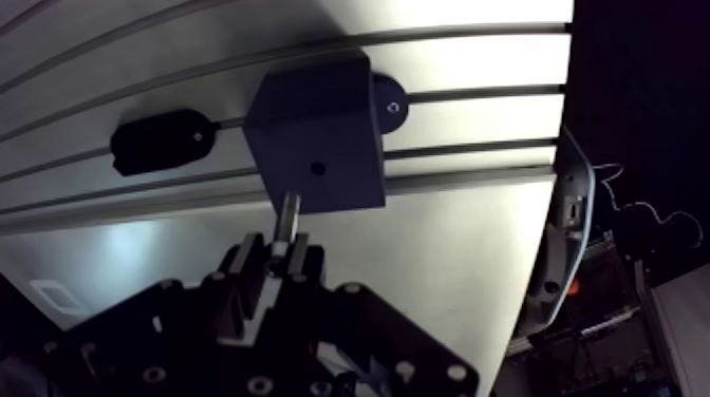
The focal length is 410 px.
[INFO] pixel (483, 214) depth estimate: 347 mm
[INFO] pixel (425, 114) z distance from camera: 292 mm
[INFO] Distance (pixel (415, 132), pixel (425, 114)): 17 mm
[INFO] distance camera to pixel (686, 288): 1965 mm
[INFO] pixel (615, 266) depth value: 1610 mm
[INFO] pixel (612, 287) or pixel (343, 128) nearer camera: pixel (343, 128)
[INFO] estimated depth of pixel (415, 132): 304 mm
